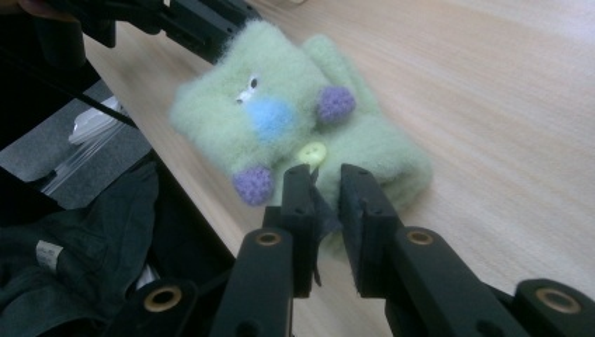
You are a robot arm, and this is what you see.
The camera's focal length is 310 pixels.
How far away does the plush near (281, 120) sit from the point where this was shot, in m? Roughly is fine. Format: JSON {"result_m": 0.12}
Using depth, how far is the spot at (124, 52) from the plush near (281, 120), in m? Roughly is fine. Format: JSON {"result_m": 0.23}
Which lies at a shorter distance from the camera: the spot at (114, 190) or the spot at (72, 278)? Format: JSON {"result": "spot at (72, 278)"}
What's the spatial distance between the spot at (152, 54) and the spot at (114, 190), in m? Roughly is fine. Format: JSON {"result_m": 0.15}
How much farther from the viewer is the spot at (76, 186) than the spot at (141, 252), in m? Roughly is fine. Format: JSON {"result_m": 0.92}
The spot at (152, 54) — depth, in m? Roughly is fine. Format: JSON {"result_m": 0.26}
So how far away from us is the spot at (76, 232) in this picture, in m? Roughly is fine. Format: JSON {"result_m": 0.30}
